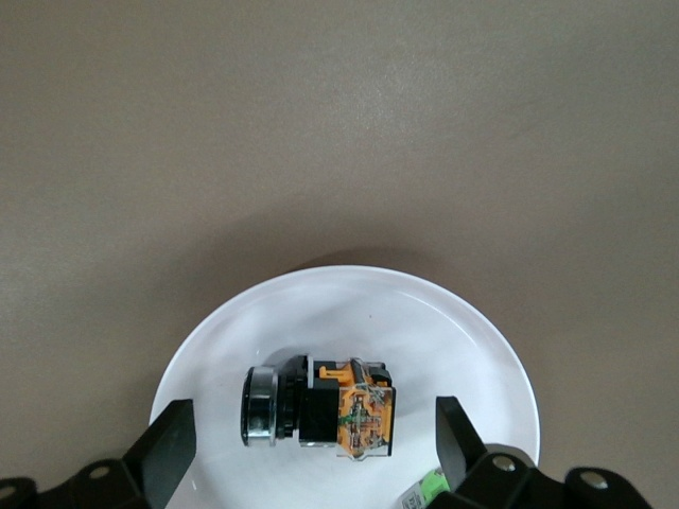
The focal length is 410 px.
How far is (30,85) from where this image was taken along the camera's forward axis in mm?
179

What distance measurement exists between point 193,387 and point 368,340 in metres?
0.088

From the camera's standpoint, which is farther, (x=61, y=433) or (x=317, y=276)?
(x=61, y=433)

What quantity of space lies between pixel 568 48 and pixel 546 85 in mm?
18

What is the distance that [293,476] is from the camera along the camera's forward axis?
0.212 m

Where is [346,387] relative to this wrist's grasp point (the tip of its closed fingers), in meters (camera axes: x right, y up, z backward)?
(0.013, 0.003, -0.014)

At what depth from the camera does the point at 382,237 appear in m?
0.196

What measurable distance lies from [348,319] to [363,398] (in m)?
0.037

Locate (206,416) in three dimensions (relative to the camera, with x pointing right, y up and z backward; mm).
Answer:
(-67, -80, -203)

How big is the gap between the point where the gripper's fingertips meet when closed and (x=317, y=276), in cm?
5.5

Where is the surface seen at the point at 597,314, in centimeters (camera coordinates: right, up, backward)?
(12.9, -2.9, -20.5)

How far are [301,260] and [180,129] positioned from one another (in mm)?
81

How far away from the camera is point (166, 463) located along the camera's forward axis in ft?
0.412

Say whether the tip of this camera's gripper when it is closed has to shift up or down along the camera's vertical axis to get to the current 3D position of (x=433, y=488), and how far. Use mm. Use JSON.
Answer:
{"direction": "down", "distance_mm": 58}

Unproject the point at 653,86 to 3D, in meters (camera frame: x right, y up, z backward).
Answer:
(0.143, 0.078, -0.187)

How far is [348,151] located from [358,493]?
17.5cm

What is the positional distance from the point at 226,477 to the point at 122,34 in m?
0.216

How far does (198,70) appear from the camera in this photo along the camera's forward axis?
0.592 ft

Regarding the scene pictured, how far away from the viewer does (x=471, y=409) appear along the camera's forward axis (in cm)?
20.8

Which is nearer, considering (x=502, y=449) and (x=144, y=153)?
(x=144, y=153)

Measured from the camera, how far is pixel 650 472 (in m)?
0.222

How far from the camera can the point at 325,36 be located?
17.9cm

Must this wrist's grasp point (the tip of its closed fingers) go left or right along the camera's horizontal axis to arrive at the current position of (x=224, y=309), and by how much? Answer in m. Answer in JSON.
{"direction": "left", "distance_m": 0.041}

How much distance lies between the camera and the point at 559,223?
19.7 cm

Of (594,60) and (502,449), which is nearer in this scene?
(594,60)
